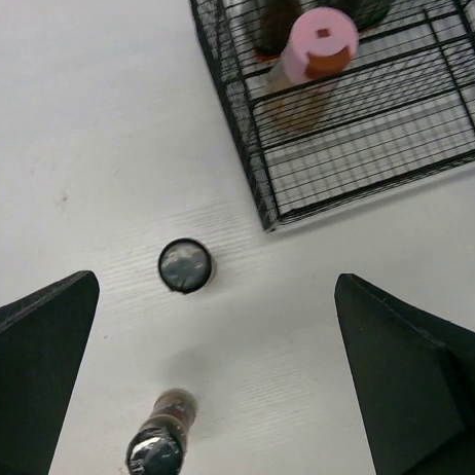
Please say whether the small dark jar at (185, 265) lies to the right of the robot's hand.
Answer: no
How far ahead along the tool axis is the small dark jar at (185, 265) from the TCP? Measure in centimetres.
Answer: approximately 8.9 centimetres
